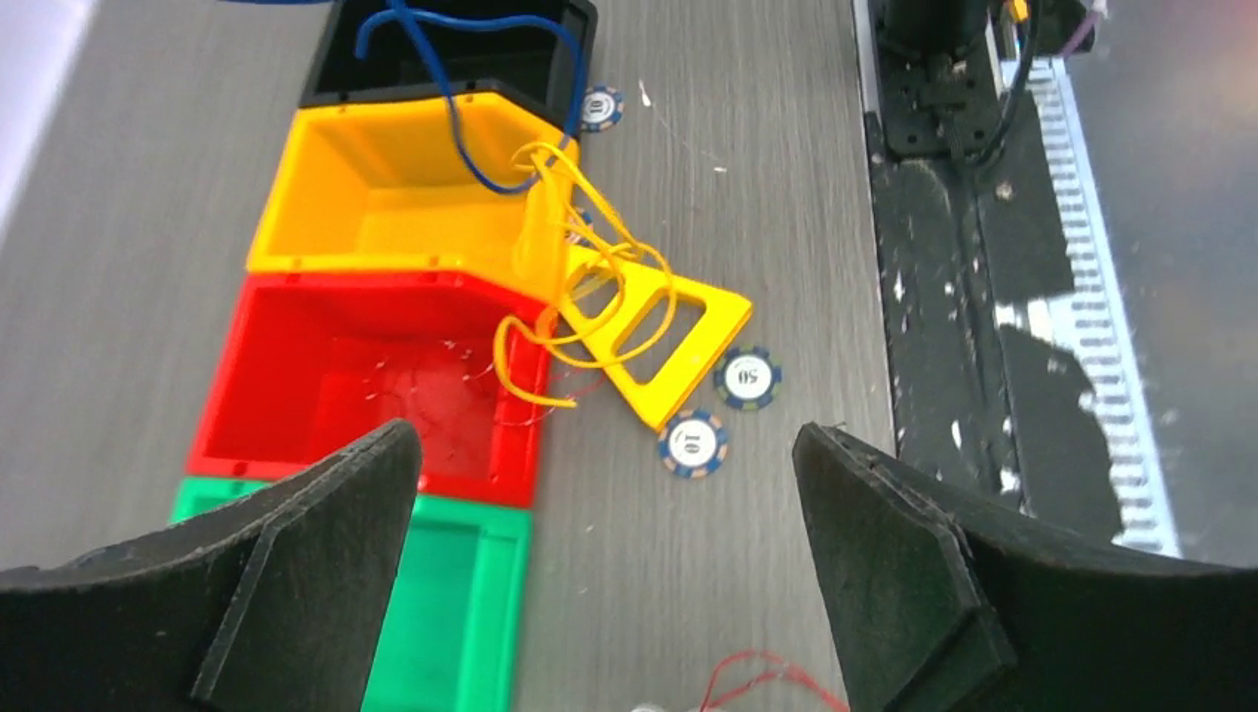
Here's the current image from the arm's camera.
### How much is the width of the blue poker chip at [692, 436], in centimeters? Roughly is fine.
4cm

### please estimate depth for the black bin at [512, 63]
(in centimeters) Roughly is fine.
It's 50cm away.

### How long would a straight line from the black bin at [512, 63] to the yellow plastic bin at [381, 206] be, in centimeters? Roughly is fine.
Around 15cm, point to point.

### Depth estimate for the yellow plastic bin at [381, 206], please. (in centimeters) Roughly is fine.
Its depth is about 48cm.

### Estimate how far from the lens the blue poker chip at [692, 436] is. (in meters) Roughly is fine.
0.38m.

